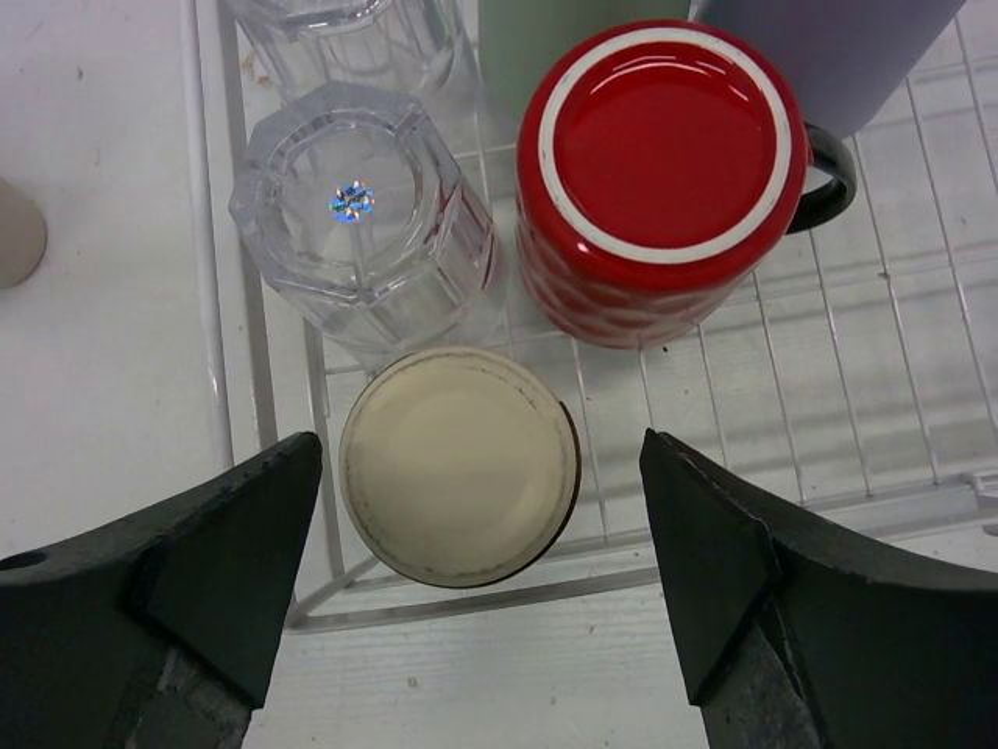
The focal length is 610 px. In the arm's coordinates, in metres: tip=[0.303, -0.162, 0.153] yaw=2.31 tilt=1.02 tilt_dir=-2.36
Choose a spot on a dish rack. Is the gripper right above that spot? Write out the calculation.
Dish rack: pixel (839, 383)
Going straight down, the gripper lands at: (480, 480)
Gap right in the picture ≈ 0.156 m
Gap up in the picture ≈ 0.048 m
Picture right, in the arm's axes = (cos(yaw), sin(yaw)) = (cos(2.31), sin(2.31)) = (-0.674, 0.739)
Picture up, in the arm's axes = (-sin(yaw), cos(yaw)) = (-0.739, -0.674)
Move = gap right × picture right + gap up × picture up = 0.156 × (-0.674, 0.739) + 0.048 × (-0.739, -0.674) = (-0.141, 0.083) m
New position = tip + move = (0.303, -0.162) + (-0.141, 0.083) = (0.162, -0.079) m
Length of the move = √((-0.141)² + 0.083²) = 0.164 m
Lined up (within 0.02 m)? 0.164 ≥ 0.02, so no
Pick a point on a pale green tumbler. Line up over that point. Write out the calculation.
Pale green tumbler: pixel (524, 35)
Going straight down, the gripper lands at: (480, 480)
Gap right in the picture ≈ 0.011 m
Gap up in the picture ≈ 0.151 m
Picture right, in the arm's axes = (cos(yaw), sin(yaw)) = (cos(2.31), sin(2.31)) = (-0.674, 0.739)
Picture up, in the arm's axes = (-sin(yaw), cos(yaw)) = (-0.739, -0.674)
Move = gap right × picture right + gap up × picture up = 0.011 × (-0.674, 0.739) + 0.151 × (-0.739, -0.674) = (-0.119, -0.094) m
New position = tip + move = (0.303, -0.162) + (-0.119, -0.094) = (0.184, -0.256) m
Length of the move = √((-0.119)² + (-0.094)²) = 0.152 m
Lined up already (within 0.02 m)? 0.152 ≥ 0.02, so no
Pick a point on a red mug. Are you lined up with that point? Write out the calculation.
Red mug: pixel (666, 149)
Going straight down, the gripper lands at: (480, 480)
Gap right in the picture ≈ 0.051 m
Gap up in the picture ≈ 0.090 m
Picture right, in the arm's axes = (cos(yaw), sin(yaw)) = (cos(2.31), sin(2.31)) = (-0.674, 0.739)
Picture up, in the arm's axes = (-sin(yaw), cos(yaw)) = (-0.739, -0.674)
Move = gap right × picture right + gap up × picture up = 0.051 × (-0.674, 0.739) + 0.090 × (-0.739, -0.674) = (-0.101, -0.023) m
New position = tip + move = (0.303, -0.162) + (-0.101, -0.023) = (0.202, -0.185) m
Length of the move = √((-0.101)² + (-0.023)²) = 0.104 m
Lined up (within 0.02 m)? 0.104 ≥ 0.02, so no
